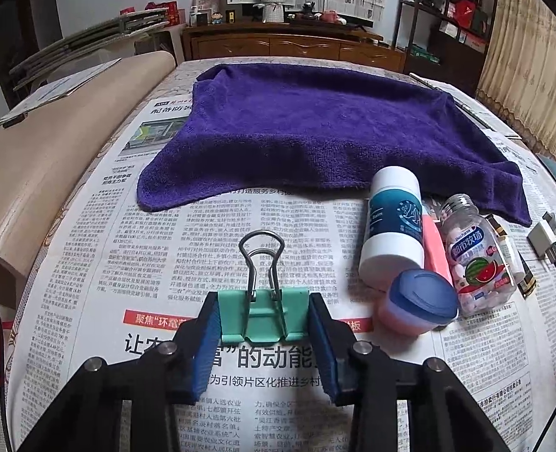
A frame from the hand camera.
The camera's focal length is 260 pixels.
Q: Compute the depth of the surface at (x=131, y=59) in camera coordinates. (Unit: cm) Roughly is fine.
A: 36 cm
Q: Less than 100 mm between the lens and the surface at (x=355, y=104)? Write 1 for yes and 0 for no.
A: 0
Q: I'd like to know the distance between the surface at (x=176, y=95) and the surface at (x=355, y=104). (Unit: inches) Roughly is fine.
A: 10 in
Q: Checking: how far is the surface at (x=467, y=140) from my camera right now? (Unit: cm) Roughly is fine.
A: 25 cm
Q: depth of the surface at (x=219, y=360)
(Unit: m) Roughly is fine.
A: 0.11 m
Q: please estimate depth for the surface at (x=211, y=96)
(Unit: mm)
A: 216 mm
